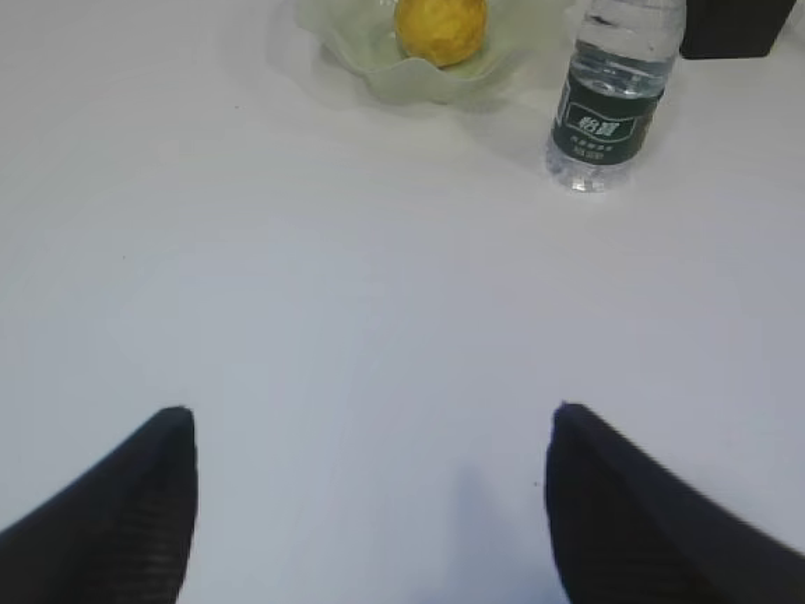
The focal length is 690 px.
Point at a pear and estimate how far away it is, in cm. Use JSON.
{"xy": [442, 14], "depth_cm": 51.5}
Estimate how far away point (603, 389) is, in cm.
37.7
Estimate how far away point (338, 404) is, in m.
0.372
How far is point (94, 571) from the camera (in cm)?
7.9
